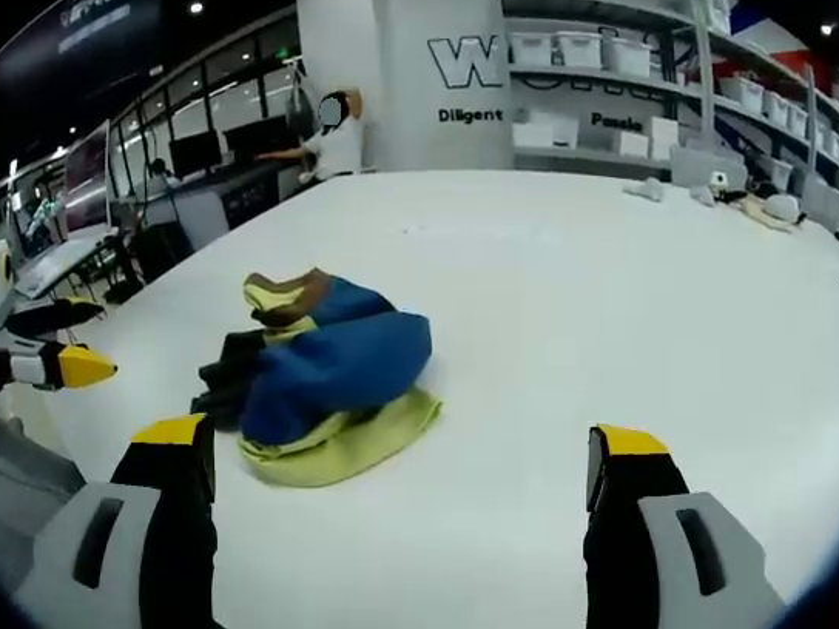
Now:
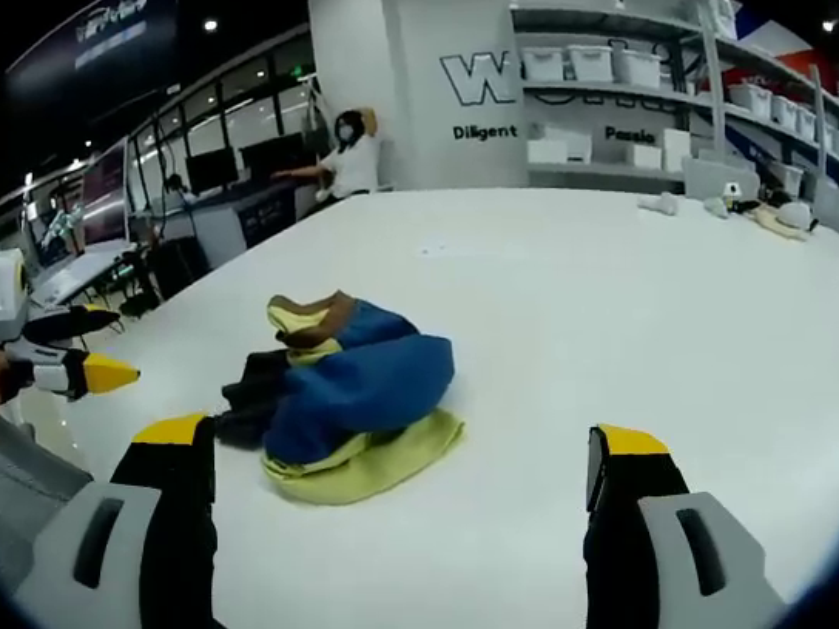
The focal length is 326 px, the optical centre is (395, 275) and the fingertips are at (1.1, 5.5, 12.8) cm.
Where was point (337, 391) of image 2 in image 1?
[312, 369]
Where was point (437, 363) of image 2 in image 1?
[414, 340]
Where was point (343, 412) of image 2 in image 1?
[318, 390]
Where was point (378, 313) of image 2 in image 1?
[354, 290]
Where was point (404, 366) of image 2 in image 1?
[381, 343]
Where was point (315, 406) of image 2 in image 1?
[290, 384]
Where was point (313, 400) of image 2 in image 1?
[288, 378]
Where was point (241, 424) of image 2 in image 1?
[218, 406]
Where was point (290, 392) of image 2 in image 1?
[265, 370]
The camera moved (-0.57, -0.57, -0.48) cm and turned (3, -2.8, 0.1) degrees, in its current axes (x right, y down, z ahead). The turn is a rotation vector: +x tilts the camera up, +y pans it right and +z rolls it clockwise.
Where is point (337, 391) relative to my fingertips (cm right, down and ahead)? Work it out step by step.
In image 1: (312, 369)
Lens distortion: small
Corrected for the turn = (312, 369) rotated by (-3, 2.8, -0.1) degrees = (328, 387)
Parallax in x = 328 - 337 = -9 px, too small to triangulate
Depth by eye: about 20.5 cm
Right of the camera: about -3.9 cm
Down from the camera: about 7.7 cm
Offset = (right, down, depth) - fingertips = (-3.9, 7.7, 20.5) - (1.1, 5.5, 12.8) = (-5.0, 2.2, 7.7) cm
Between the fingers? no
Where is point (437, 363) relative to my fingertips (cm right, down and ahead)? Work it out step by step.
In image 1: (414, 340)
Lens distortion: small
Corrected for the turn = (414, 340) rotated by (-3, 2.8, -0.1) degrees = (431, 358)
Parallax in x = 431 - 437 = -6 px, too small to triangulate
Depth by eye: about 24.4 cm
Right of the camera = (x - centre x) * depth / focal length = (437 - 395) * 24.4 / 326 = 3.1 cm
Down from the camera = (y - centre y) * depth / focal length = (363 - 275) * 24.4 / 326 = 6.6 cm
Offset = (right, down, depth) - fingertips = (3.1, 6.6, 24.4) - (1.1, 5.5, 12.8) = (2.0, 1.1, 11.6) cm
Between the fingers? no
